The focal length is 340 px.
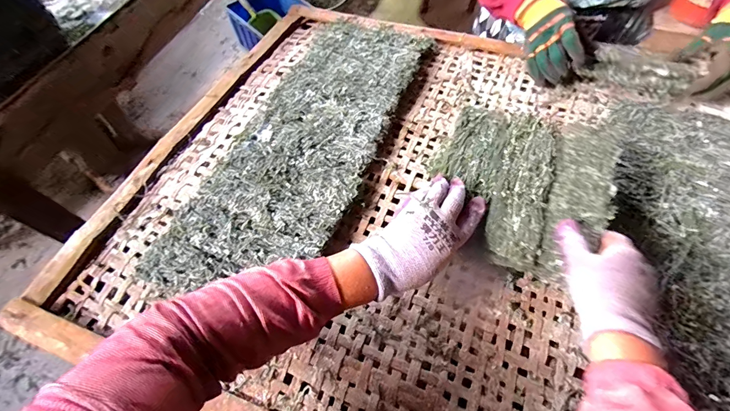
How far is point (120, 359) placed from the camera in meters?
0.24

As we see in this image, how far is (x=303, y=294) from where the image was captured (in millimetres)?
314

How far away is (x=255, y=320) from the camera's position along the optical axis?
292mm

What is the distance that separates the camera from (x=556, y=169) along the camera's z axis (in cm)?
42.5

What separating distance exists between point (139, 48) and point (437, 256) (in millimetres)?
1080

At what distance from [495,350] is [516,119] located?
305 mm

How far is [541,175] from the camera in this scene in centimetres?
42.0

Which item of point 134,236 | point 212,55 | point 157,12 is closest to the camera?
point 134,236

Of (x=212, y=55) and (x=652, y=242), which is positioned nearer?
(x=652, y=242)

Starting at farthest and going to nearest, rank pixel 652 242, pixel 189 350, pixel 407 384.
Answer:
pixel 652 242, pixel 407 384, pixel 189 350

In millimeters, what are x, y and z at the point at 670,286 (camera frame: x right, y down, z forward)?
(380, 101, 415)

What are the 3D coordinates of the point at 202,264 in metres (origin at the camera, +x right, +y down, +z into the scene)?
(-0.210, 0.077, 0.450)

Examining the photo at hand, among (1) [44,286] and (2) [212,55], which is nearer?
(1) [44,286]

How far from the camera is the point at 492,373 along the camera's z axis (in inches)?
15.55

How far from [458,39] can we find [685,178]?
0.48 meters

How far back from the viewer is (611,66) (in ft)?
1.94

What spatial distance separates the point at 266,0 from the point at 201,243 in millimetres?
2120

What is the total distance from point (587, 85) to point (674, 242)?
337mm

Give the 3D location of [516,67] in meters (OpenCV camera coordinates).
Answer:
(0.304, -0.275, 0.682)

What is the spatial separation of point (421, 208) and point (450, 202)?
0.04 m

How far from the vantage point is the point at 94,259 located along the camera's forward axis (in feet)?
1.61

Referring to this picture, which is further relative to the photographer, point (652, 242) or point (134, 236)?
point (134, 236)

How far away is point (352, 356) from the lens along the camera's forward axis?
1.336 feet
